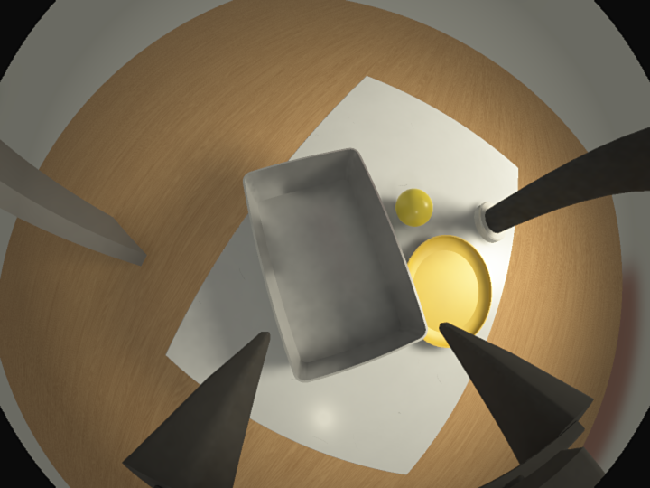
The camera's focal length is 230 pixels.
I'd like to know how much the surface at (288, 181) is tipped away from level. 90 deg
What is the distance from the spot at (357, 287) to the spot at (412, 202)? 16 centimetres
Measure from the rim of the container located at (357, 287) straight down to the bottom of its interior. 9 centimetres
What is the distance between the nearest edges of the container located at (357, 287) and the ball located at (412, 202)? 5 centimetres
